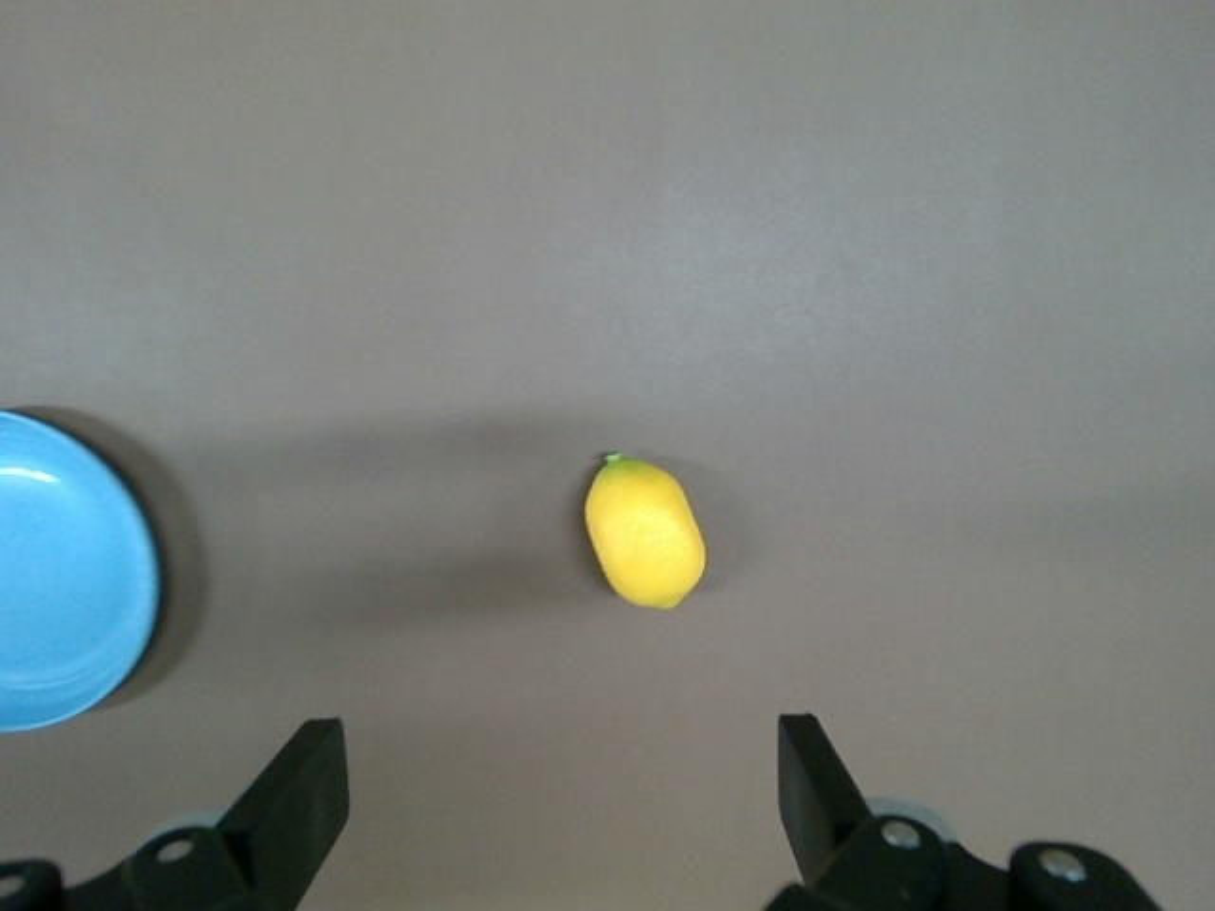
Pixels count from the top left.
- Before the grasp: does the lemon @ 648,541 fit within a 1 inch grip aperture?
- Nope
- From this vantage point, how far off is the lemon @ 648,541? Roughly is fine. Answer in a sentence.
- The range from the camera to the lemon @ 648,541 is 16 inches.
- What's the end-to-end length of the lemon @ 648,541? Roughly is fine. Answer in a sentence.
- The physical length of the lemon @ 648,541 comes to roughly 4 inches.
